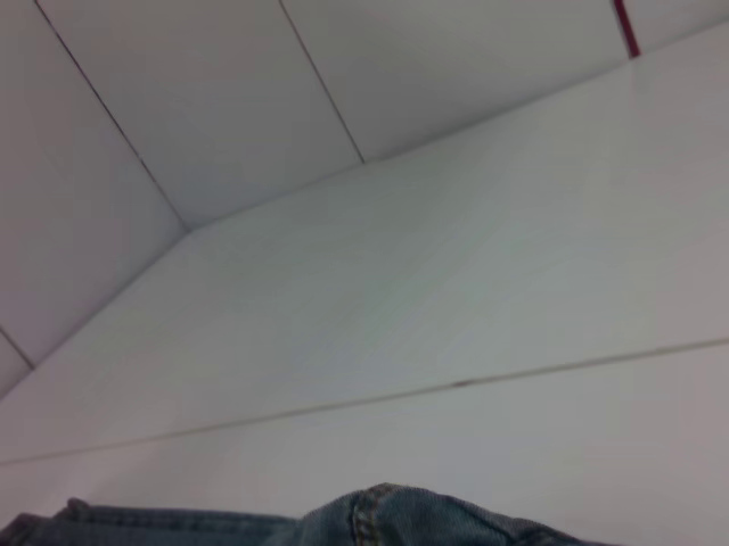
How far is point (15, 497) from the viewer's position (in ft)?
2.07

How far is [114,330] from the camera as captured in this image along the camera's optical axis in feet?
3.12

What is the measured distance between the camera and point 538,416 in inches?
14.24

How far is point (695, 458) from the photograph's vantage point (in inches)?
11.43

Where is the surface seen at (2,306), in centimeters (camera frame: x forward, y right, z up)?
(93.7, -49.6, -4.3)

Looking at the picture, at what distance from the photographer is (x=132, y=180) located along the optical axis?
45.42 inches

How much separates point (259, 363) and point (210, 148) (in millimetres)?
604

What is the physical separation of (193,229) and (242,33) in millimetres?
376

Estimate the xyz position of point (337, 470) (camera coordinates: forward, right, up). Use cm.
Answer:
(40.9, -2.0, -11.6)

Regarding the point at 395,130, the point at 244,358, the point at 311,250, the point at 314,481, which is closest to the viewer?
the point at 314,481

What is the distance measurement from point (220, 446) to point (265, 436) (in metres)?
0.04

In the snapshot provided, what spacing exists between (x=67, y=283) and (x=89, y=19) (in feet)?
1.32

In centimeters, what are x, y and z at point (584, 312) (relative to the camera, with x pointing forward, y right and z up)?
(42.6, 13.1, -2.3)

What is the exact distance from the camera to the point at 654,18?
0.83 metres

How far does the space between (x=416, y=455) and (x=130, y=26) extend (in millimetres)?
898

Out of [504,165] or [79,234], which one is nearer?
[504,165]

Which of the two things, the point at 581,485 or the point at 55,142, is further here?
the point at 55,142

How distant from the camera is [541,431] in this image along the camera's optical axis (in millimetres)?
350

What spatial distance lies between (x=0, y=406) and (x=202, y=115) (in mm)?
510

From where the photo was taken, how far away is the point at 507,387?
15.65 inches

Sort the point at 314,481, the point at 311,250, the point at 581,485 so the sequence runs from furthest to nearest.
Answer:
the point at 311,250 > the point at 314,481 > the point at 581,485

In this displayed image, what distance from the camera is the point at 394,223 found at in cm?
76.1

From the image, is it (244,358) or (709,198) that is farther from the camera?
(244,358)
